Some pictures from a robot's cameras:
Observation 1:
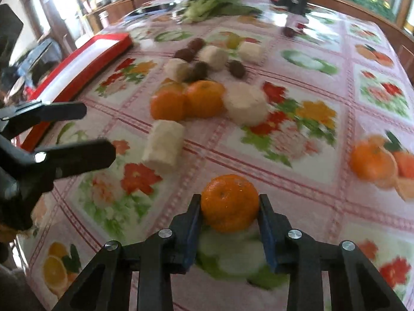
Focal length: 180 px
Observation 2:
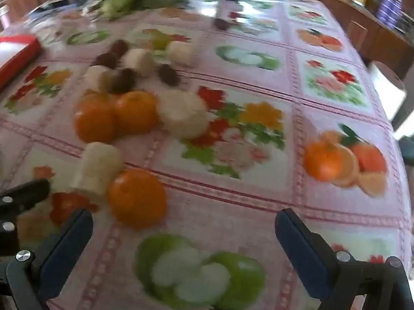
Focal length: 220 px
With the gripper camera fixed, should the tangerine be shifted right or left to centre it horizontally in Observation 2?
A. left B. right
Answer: B.
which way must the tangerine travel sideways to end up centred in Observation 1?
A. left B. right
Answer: A.
